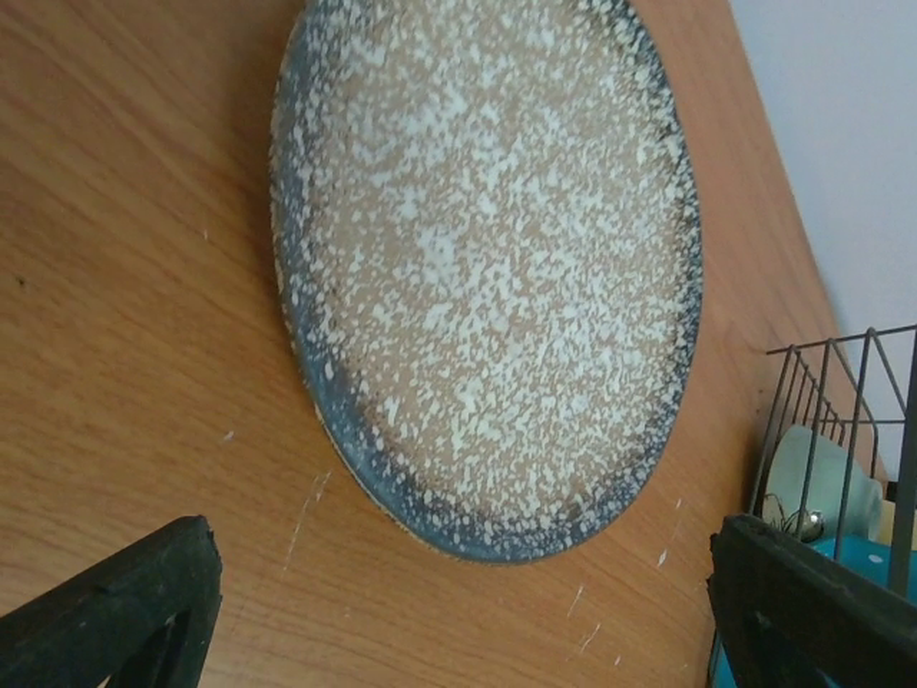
Q1. Need depth of the grey speckled plate at <486, 257> from the camera. [inches]
A1. roughly 9.1 in

Q2. What direction, left or right, puts the gripper in line with the grey speckled plate at <486, 257>?
A2. right

Q3. wrist view, how much up or down to line the jaws with the grey speckled plate at <486, 257>, in inches?
A3. up: 0.3 in

